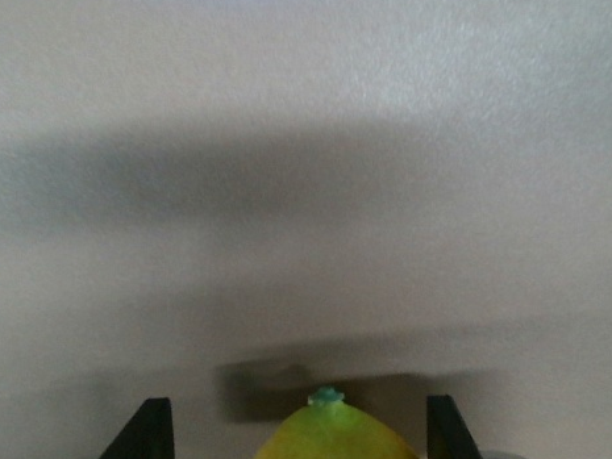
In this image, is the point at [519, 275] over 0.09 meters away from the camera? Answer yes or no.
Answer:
Yes
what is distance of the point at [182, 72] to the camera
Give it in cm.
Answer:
Estimated at 14.4 centimeters.
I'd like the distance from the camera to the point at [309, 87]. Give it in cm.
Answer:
About 14.2 centimeters from the camera.
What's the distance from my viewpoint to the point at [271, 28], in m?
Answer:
Depth: 0.139 meters.
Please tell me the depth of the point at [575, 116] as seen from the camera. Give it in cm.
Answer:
I'd estimate 13.7 centimeters.
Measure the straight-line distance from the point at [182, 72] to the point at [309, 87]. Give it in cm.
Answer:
3.6 centimeters
